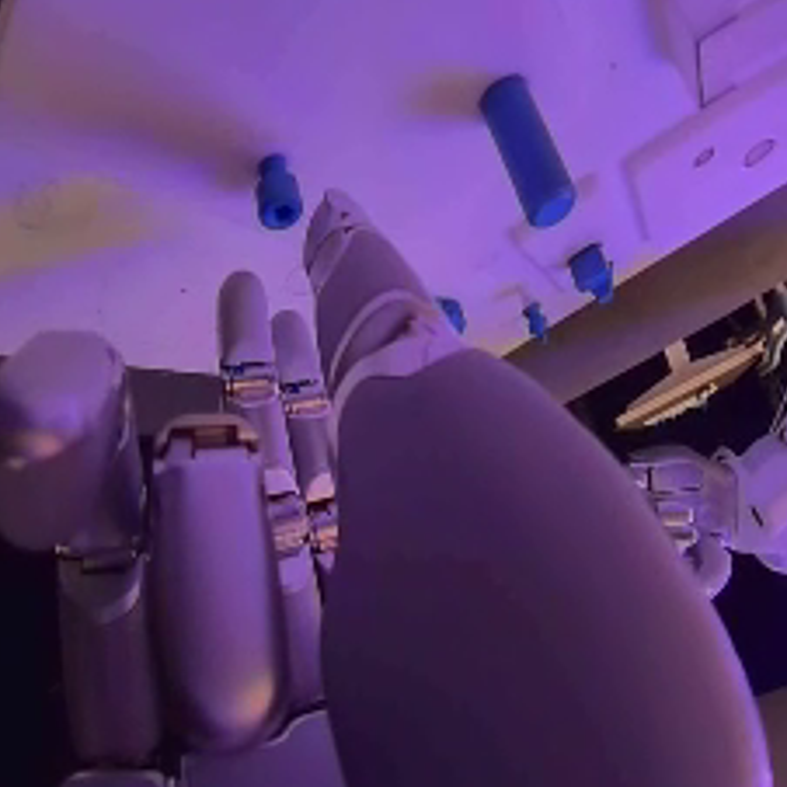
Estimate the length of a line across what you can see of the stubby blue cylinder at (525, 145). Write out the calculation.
Physical span ≈ 4.2 cm
Edge pixels: (499, 83), (557, 221)
Apparent span = √((557 − 499)² + (221 − 83)²) = 150 px
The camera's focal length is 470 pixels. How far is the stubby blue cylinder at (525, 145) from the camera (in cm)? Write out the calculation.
Depth = focal length × physical span ÷ apparent span = 470 × 4.2 ÷ 150 = 13.2 cm
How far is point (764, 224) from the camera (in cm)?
35.6
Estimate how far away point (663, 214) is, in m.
0.261
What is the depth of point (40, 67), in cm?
7.8
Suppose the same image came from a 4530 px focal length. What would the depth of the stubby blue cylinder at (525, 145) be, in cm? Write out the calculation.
Depth = focal length × physical span ÷ apparent span = 4530 × 4.2 ÷ 150 = 126.8 cm
